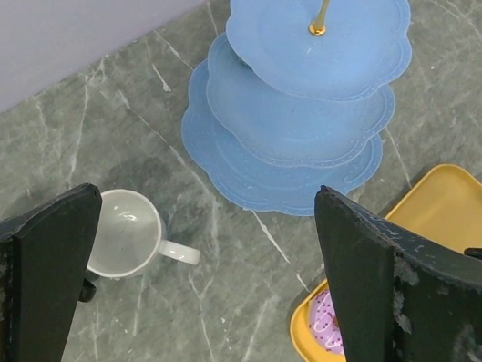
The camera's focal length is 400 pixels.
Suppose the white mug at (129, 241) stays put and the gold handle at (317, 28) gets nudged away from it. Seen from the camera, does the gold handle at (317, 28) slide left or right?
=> right
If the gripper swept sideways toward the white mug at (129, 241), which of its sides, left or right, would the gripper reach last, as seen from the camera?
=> left
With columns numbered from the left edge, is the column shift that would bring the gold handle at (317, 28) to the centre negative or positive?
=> negative
